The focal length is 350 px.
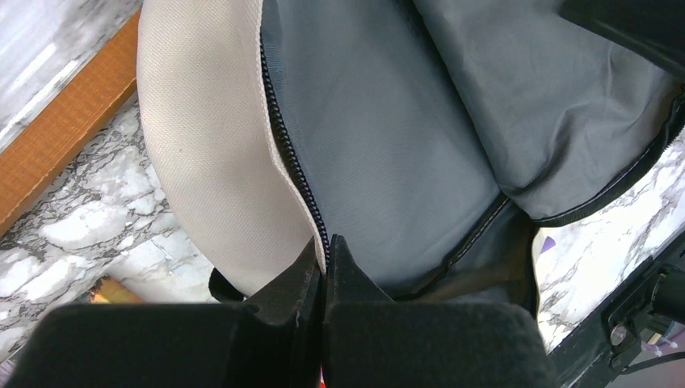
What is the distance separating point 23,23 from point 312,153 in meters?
0.15

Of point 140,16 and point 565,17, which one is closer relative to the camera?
point 140,16

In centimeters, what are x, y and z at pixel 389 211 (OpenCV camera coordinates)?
(3.1, 1.0, 25.2)

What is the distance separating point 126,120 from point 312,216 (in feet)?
0.45

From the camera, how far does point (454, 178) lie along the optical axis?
0.871 feet

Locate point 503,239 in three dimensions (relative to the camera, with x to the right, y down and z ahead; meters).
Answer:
(0.137, 0.036, 0.303)

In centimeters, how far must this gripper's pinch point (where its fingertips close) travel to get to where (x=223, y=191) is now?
5.7

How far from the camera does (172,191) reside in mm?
161

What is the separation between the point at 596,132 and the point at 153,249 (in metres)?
0.30

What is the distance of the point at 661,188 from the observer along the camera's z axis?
16.62 inches

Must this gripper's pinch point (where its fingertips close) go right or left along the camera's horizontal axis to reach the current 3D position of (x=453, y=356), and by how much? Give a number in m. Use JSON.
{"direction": "right", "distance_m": 0.017}

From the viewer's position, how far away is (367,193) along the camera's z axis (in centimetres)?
24.0

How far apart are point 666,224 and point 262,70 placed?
0.55 metres

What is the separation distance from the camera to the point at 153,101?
0.15 meters

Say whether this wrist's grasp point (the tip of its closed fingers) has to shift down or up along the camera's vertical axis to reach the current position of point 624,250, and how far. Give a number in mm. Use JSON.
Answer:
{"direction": "down", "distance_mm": 44}

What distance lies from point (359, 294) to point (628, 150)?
26.8 cm

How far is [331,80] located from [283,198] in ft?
0.28

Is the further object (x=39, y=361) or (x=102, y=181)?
(x=102, y=181)

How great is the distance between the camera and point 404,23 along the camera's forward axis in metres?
0.21

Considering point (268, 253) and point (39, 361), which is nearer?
point (39, 361)

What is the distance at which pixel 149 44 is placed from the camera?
0.14 m

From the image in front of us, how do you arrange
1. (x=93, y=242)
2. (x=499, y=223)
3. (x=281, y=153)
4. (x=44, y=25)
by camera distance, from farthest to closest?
(x=499, y=223) → (x=93, y=242) → (x=44, y=25) → (x=281, y=153)

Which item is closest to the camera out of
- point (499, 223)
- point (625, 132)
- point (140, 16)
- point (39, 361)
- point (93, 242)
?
point (39, 361)

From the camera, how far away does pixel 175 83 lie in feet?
0.49

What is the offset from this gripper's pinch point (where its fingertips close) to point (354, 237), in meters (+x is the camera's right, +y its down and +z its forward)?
(0.013, 0.009, 0.096)

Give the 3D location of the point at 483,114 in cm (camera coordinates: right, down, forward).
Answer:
(8.8, -5.4, 22.4)

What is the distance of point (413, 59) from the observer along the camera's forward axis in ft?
0.73
